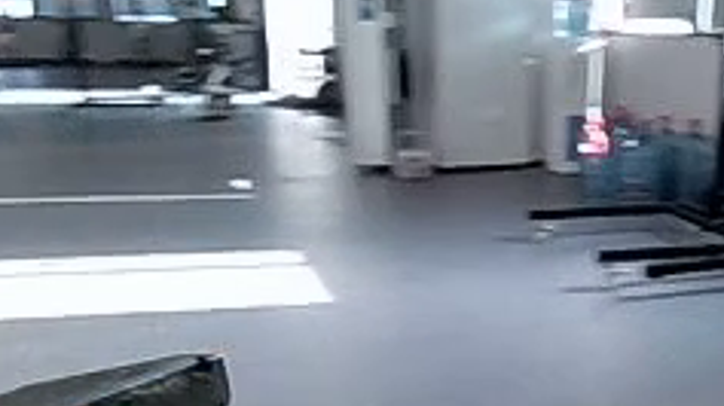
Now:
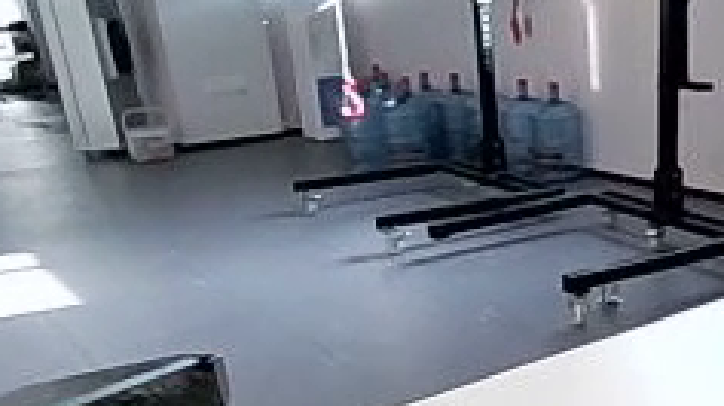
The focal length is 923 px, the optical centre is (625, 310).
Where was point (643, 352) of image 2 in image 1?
out of view
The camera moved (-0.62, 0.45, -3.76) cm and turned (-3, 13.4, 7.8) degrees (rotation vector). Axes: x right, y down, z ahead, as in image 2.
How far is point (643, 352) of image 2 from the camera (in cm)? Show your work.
Match in image 1: out of view, so can't triangulate
Estimated depth ≈ 60.1 cm
